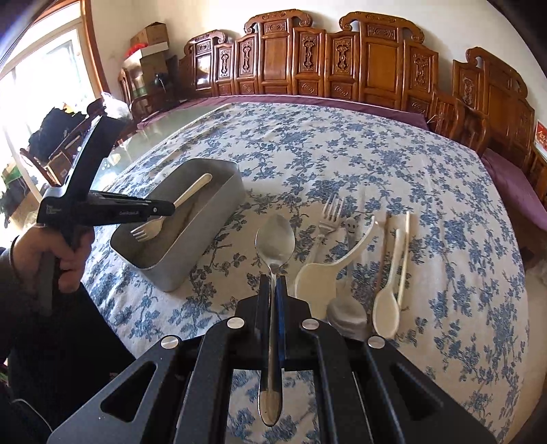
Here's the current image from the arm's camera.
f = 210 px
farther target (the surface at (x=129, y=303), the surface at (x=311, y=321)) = the surface at (x=129, y=303)
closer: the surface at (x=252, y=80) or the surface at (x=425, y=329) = the surface at (x=425, y=329)
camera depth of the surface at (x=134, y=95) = 135.5cm
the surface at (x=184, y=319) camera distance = 21.1cm
